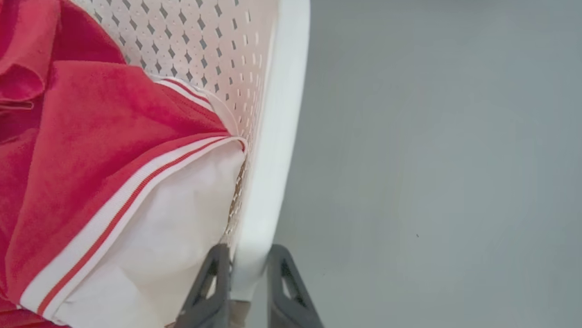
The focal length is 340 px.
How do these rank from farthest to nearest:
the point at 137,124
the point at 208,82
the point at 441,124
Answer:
the point at 441,124 > the point at 208,82 > the point at 137,124

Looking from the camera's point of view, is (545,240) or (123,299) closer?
(123,299)

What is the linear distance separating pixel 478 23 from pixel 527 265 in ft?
0.61

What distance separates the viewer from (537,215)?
10.34 inches

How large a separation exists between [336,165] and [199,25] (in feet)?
0.42

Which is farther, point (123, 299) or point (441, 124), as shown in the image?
point (441, 124)

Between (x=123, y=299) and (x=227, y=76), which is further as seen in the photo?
(x=227, y=76)

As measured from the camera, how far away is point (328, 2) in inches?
11.39

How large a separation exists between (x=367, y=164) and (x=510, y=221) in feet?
0.35

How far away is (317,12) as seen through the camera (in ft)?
0.94

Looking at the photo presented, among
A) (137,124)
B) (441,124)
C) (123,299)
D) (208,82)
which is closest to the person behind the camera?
(123,299)

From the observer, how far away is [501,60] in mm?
295

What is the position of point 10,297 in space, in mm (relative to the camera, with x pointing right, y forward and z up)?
(-127, 133, -60)

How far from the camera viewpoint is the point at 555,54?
0.30m

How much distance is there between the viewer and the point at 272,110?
0.308 ft

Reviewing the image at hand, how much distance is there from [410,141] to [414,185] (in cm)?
3.3

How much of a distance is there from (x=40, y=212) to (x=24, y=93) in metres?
0.06

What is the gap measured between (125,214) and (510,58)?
1.001ft

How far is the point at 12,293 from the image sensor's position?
13.3 cm

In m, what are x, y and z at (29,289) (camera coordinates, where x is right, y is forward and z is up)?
(-0.117, 0.134, -0.056)

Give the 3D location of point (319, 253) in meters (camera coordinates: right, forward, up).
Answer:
(0.019, 0.233, -0.061)

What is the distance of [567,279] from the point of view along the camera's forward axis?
0.25 m

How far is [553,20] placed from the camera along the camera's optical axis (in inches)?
12.23
